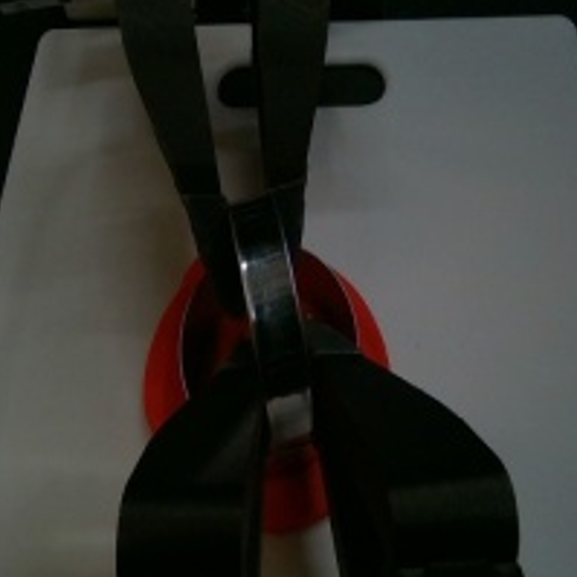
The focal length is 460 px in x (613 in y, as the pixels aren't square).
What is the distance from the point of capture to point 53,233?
19.1 centimetres

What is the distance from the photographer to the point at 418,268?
0.613 feet

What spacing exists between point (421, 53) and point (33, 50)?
198 mm

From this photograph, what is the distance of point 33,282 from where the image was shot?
7.18 inches

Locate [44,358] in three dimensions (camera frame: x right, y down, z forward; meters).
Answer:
(-0.096, 0.020, 0.171)

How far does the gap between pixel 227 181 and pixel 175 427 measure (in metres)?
0.124

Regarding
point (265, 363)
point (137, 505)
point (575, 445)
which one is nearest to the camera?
point (137, 505)

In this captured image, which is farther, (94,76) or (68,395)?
(94,76)

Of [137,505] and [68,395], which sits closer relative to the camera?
[137,505]

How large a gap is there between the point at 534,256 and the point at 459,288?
0.034 m

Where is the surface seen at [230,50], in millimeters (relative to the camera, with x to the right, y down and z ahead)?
(-29, -89, 228)

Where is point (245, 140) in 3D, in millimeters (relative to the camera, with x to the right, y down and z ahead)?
(-20, -51, 208)

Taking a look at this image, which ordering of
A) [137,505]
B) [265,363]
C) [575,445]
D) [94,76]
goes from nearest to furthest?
[137,505], [265,363], [575,445], [94,76]

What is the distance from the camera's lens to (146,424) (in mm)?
162

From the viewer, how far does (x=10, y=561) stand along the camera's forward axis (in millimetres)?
145

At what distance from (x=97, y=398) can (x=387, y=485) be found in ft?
0.421

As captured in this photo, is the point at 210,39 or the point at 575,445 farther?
the point at 210,39

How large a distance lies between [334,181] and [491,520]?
0.473ft

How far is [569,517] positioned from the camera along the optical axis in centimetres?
15.5

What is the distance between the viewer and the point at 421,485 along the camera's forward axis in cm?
7.3

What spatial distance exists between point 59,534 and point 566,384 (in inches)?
7.32

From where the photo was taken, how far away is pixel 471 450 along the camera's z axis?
79mm

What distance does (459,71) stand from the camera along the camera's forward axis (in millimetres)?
224
